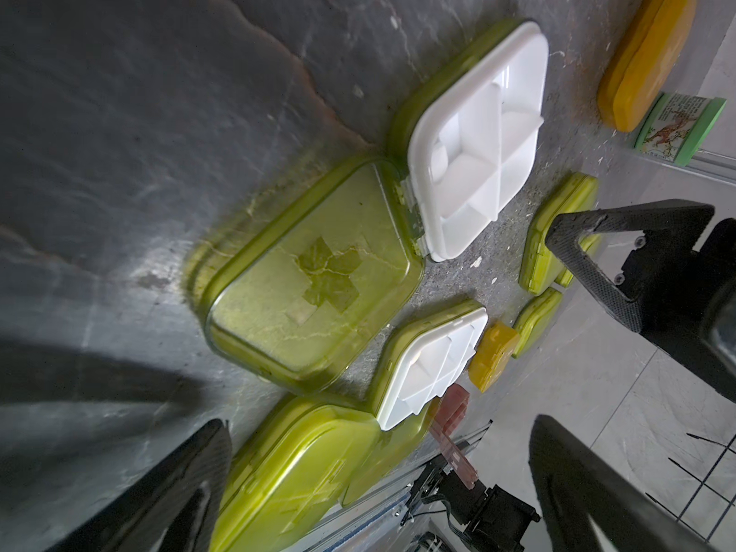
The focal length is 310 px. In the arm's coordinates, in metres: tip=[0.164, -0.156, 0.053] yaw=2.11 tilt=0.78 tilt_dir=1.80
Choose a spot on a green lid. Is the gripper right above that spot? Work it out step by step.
Green lid: pixel (316, 282)
Where the gripper would land: (309, 356)
Error right in the image: about 0.009 m
Error up in the image: about 0.031 m
Image right, in the arm's axes = (cos(yaw), sin(yaw)) = (cos(2.11), sin(2.11)) = (-0.513, 0.858)
Image up, in the arm's axes = (-sin(yaw), cos(yaw)) = (-0.858, -0.513)
Move = error right * image right + error up * image up = 0.009 * (-0.513, 0.858) + 0.031 * (-0.858, -0.513) = (-0.031, -0.008) m
Goal = tip + move = (0.164, -0.156) + (-0.031, -0.008) = (0.133, -0.164) m
Distance to move = sqrt((-0.031)^2 + (-0.008)^2) = 0.032 m
Lined up (within 0.02 m)? 0.032 >= 0.02, so no
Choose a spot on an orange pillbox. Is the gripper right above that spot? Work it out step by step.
Orange pillbox: pixel (641, 62)
Where the gripper would land: (309, 356)
Error right in the image: about 0.238 m
Error up in the image: about 0.069 m
Image right, in the arm's axes = (cos(yaw), sin(yaw)) = (cos(2.11), sin(2.11)) = (-0.513, 0.858)
Image up, in the arm's axes = (-sin(yaw), cos(yaw)) = (-0.858, -0.513)
Move = error right * image right + error up * image up = 0.238 * (-0.513, 0.858) + 0.069 * (-0.858, -0.513) = (-0.181, 0.169) m
Goal = tip + move = (0.164, -0.156) + (-0.181, 0.169) = (-0.017, 0.013) m
Distance to move = sqrt((-0.181)^2 + 0.169^2) = 0.248 m
Lined up (within 0.02 m)? 0.248 >= 0.02, so no
